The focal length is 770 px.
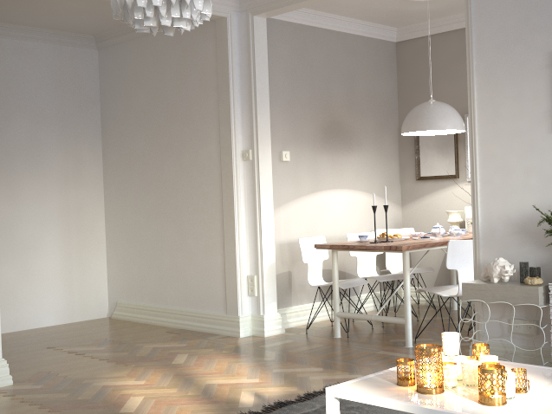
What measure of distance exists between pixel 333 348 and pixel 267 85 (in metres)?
2.22

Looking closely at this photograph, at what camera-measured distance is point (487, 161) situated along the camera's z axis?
15.7 ft

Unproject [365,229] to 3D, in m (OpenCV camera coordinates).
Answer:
(0.87, 0.21, 7.45)

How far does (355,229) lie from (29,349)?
3.13 meters

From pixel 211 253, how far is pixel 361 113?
211cm

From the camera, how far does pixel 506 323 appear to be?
436cm

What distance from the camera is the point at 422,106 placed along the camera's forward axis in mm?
6291

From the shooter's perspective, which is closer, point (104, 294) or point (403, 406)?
point (403, 406)

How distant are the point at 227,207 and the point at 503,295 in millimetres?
2644

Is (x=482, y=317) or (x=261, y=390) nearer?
(x=261, y=390)

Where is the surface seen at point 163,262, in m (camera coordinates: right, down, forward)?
(-1.03, 0.51, 7.02)

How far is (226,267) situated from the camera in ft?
20.9

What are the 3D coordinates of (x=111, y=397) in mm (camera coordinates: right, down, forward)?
(-952, 1106, 4451)

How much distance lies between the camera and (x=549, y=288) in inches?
167

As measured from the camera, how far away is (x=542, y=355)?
13.8ft

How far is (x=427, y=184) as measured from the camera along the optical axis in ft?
25.0

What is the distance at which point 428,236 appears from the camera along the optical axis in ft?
21.3

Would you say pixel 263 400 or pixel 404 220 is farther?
pixel 404 220

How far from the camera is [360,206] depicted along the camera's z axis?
740 cm

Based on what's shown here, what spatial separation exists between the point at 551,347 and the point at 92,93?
16.5 ft

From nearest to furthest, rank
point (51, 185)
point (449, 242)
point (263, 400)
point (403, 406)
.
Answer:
point (403, 406) < point (263, 400) < point (449, 242) < point (51, 185)

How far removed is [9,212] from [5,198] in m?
0.13

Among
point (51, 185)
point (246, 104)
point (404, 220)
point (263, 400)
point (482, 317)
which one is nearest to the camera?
point (263, 400)
